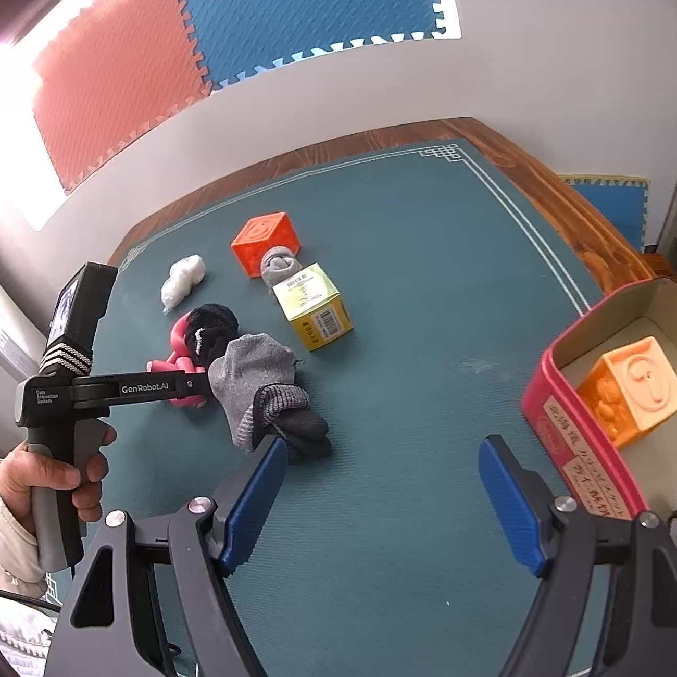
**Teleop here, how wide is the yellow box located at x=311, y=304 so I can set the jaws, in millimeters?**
Just about 45 mm.

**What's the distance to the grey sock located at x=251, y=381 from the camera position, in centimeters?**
It's 20.6 cm away.

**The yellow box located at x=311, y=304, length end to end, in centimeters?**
I make the yellow box located at x=311, y=304 about 6.6 cm.

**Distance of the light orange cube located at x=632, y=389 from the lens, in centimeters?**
The camera is 14.6 cm from the light orange cube located at x=632, y=389.

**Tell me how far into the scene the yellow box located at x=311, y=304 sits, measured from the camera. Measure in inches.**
Approximately 9.6 in.

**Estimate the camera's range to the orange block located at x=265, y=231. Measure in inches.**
12.4 in, roughly.

